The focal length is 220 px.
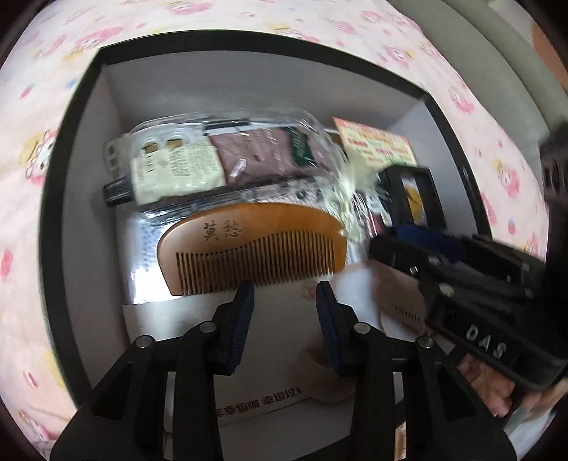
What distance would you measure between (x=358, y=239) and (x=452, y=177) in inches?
5.44

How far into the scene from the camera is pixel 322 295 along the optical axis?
10.6cm

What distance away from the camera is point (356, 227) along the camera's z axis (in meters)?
0.178

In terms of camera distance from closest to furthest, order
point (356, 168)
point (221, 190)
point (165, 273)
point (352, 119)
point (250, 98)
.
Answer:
1. point (165, 273)
2. point (221, 190)
3. point (250, 98)
4. point (356, 168)
5. point (352, 119)

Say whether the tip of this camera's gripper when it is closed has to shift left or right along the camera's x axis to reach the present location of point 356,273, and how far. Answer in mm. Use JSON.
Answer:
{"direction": "right", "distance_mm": 56}

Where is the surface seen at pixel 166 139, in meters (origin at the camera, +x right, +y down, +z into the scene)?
(-0.089, -0.071, 0.141)

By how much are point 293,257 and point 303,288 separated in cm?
2.3

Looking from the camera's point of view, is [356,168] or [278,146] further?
[356,168]

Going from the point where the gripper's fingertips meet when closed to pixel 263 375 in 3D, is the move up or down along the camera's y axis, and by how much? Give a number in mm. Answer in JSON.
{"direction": "down", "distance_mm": 61}

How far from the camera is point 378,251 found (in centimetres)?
15.9

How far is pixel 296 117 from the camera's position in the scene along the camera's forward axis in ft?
0.659

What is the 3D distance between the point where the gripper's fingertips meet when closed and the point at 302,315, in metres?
0.027

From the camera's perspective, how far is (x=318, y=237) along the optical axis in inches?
5.67

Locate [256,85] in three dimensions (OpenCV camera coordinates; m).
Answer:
(-0.021, -0.119, 0.148)

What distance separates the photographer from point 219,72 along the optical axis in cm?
12.5

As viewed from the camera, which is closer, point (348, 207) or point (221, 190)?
point (221, 190)

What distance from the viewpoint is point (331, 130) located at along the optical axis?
0.227 m

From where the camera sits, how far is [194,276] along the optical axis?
12.2 centimetres

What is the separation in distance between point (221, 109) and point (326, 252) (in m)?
0.149

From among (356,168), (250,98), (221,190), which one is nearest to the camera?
(221,190)

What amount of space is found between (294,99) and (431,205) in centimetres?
18.3

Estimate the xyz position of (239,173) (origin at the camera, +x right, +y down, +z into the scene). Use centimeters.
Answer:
(-2.7, -3.7, 13.5)

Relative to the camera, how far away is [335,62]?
133 millimetres

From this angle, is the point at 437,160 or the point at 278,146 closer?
the point at 278,146

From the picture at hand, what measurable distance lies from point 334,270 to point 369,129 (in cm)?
16.6

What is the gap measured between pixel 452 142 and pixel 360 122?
112 mm

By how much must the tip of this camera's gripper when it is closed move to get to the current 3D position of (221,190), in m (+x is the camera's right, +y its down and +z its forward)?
(-0.040, -0.062, 0.010)
